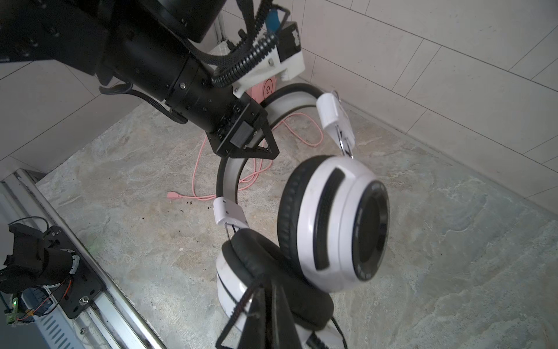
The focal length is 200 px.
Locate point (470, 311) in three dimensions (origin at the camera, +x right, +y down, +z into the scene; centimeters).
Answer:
(39.9, 22.6, 38.6)

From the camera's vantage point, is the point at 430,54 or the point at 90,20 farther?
the point at 430,54

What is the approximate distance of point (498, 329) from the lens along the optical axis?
373 mm

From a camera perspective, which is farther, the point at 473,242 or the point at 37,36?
the point at 473,242

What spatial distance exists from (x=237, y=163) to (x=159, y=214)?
1.033 ft

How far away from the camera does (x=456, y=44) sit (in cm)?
39.4

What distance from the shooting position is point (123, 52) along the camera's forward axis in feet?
0.505

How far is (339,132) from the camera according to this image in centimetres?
17.4

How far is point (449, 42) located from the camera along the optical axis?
0.398 meters

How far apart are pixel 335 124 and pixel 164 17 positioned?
0.153m

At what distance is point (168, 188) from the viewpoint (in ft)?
1.630

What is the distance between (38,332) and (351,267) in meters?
0.593

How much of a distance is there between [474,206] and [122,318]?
80.7 cm

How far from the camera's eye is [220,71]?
0.587ft

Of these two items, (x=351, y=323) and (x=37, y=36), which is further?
(x=351, y=323)

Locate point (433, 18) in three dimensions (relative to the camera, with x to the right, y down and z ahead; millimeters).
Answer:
(326, -313, 389)

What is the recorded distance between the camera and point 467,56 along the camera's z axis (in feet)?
1.297

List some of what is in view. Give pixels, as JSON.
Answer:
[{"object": "black cable", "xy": [245, 302]}, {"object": "band", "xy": [230, 172]}]
